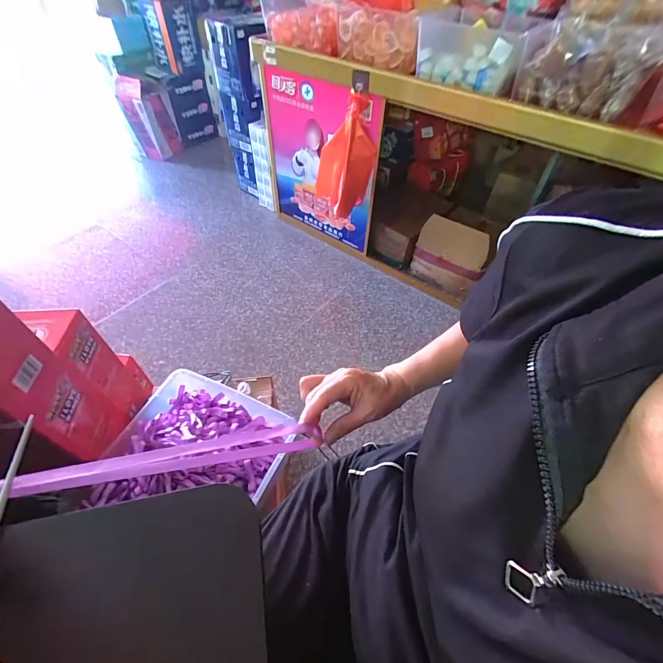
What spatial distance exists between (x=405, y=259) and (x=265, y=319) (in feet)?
2.213

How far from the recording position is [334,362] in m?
1.232

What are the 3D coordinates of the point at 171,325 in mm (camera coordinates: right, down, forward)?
(-630, -23, 1329)

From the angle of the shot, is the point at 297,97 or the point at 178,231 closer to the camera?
the point at 297,97

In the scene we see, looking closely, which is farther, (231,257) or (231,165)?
(231,165)

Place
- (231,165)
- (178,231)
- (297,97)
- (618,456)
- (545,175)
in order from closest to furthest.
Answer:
(618,456), (297,97), (545,175), (178,231), (231,165)

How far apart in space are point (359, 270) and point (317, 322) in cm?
38.6

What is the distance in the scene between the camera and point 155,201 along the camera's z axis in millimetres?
2028

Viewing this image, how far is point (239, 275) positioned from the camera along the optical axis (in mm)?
1550

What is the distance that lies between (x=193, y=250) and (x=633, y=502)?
179.7 cm

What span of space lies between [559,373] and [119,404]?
77.1cm

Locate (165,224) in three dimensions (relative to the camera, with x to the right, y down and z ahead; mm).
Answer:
(-927, -595, 1876)

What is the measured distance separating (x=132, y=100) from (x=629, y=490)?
2878mm

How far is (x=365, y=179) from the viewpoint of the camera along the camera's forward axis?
135.5 cm

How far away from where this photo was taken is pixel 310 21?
1.195m

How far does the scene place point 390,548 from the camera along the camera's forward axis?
1.053 feet

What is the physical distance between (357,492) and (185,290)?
1.307 m

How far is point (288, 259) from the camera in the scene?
1629mm

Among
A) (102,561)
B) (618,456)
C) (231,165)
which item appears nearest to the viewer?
(618,456)

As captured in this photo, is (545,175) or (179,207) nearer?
(545,175)

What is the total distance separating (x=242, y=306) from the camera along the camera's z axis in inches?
55.41

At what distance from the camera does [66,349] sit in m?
0.563

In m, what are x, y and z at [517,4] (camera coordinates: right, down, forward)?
(0.596, -1.046, 1.077)
